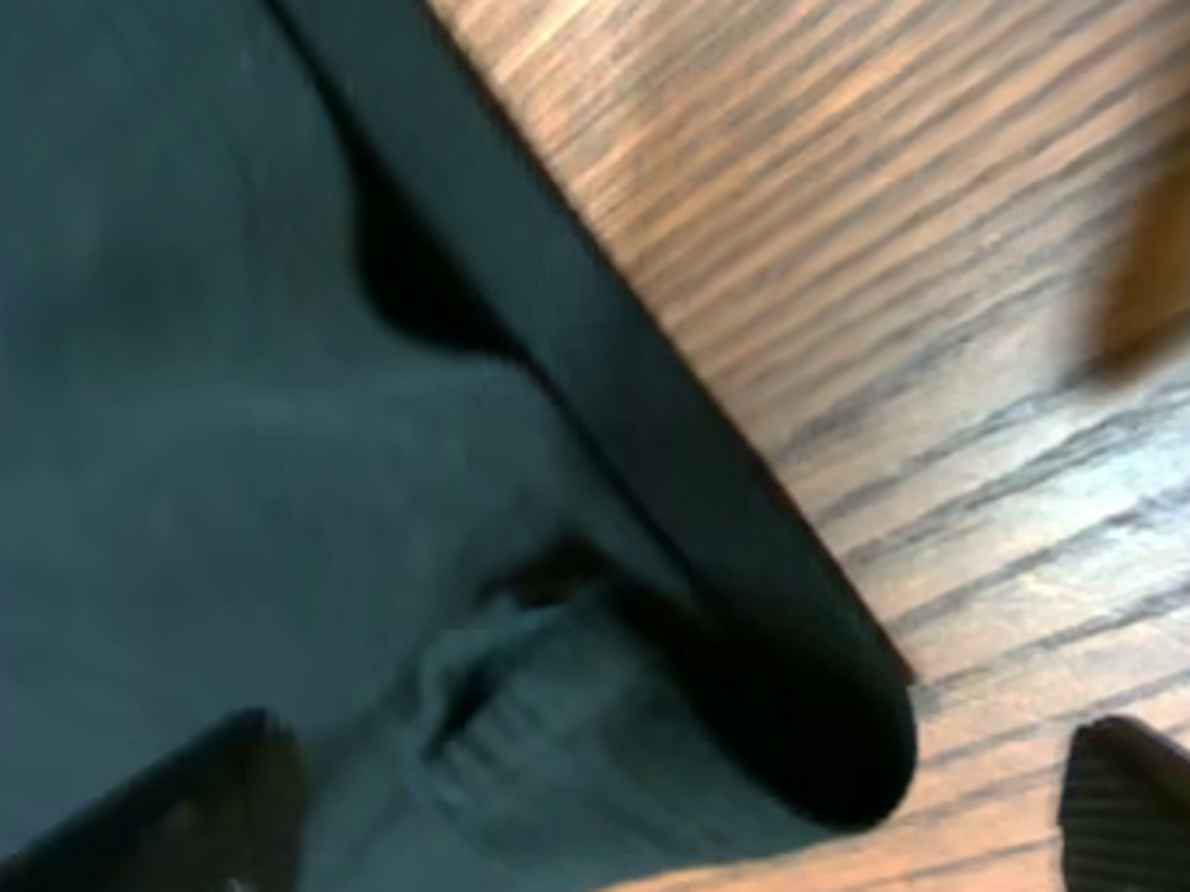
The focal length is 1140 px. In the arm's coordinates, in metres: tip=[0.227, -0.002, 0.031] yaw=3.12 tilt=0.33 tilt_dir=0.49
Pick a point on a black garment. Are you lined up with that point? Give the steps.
Black garment: pixel (141, 411)
Spot straight below the gripper: (791, 461)
Error right in the image ≈ -0.091 m
Error up in the image ≈ -0.012 m (measured in the arm's xy plane; from this camera angle, the point appears above the landing spot)
Image right, in the arm's axes = (cos(yaw), sin(yaw)) = (cos(3.12), sin(3.12)) = (-1.000, 0.022)
Image up, in the arm's axes = (-sin(yaw), cos(yaw)) = (-0.022, -1.000)
Move = error right × image right + error up × image up = -0.091 × (-1.000, 0.022) + (-0.012) × (-0.022, -1.000) = (0.091, 0.010) m
Target = tip + move = (0.227, -0.002) + (0.091, 0.010) = (0.318, 0.008) m
Length of the move = √(0.091² + 0.010²) = 0.092 m
Lined up (within 0.02 m)? 0.092 ≥ 0.02, so no
